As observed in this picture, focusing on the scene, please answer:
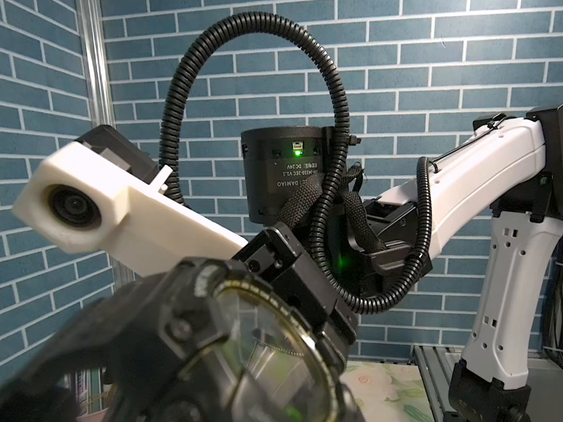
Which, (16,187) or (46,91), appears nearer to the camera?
(16,187)

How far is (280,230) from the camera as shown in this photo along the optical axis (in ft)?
0.449

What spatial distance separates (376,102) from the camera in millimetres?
617

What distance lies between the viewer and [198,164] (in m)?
0.738

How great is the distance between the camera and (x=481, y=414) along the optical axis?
1.114 feet

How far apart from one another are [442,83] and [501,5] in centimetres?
15.5

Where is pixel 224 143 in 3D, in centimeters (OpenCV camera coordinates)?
(-12.0, -13.6, 71.5)

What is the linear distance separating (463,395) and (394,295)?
288mm

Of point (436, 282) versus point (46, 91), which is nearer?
point (436, 282)

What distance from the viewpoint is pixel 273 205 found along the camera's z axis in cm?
19.1

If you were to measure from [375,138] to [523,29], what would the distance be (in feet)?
1.045

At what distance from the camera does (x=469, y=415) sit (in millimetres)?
355

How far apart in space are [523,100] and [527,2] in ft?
0.518

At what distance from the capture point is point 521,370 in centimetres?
33.4

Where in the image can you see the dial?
(273,356)

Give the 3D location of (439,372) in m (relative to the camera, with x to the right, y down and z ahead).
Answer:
(0.319, 0.304, 0.577)

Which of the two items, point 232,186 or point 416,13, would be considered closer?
point 416,13

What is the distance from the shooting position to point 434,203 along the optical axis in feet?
0.783
